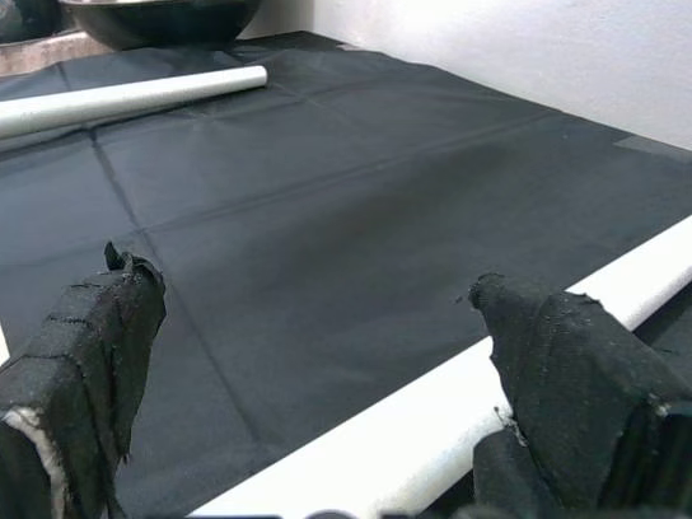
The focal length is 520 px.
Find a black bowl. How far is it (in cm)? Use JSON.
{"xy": [213, 19], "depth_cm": 84.4}
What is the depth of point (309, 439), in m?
0.21
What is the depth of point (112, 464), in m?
0.08
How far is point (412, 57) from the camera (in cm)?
73.7
